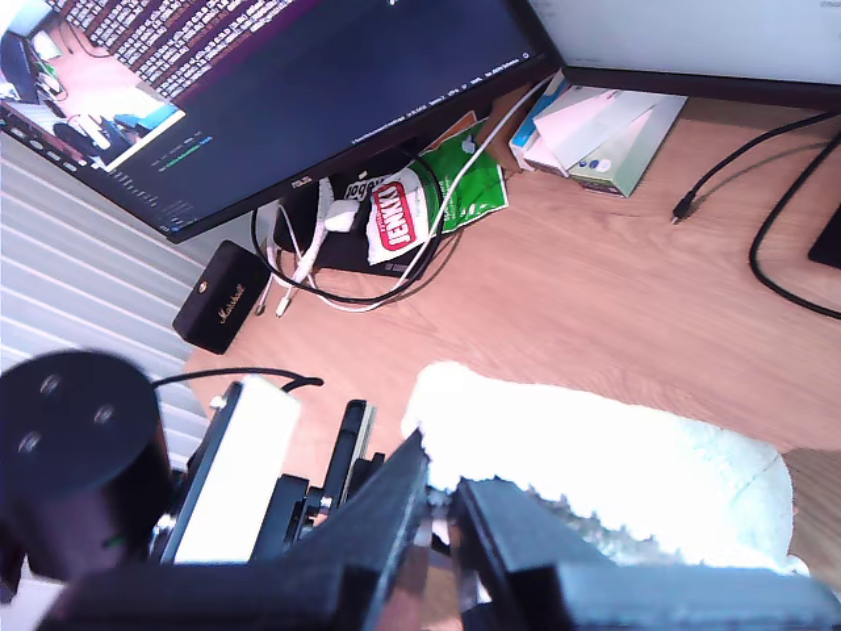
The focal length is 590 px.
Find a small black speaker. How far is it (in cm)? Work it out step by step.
Position in the image: (226, 292)
Opposite edges: (195, 343), (250, 252)
Size in pixels = √((250 − 195)² + (343 − 252)²) = 106 px
Actual size ≈ 15.6 cm
Depth = focal length × actual size ÷ size in pixels = 590 × 15.6 ÷ 106 = 86.8 cm
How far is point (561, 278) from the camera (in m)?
0.524
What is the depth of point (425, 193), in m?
0.679
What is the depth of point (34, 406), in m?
0.207
